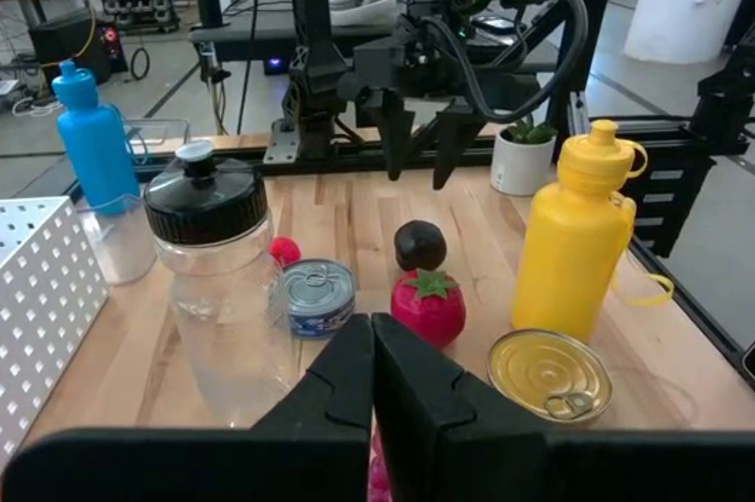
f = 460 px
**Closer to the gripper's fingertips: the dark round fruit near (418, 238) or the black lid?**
the black lid

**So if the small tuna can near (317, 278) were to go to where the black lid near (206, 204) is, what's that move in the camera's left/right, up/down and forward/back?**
5.1 cm to the left, then 5.2 cm up, then 22.3 cm back

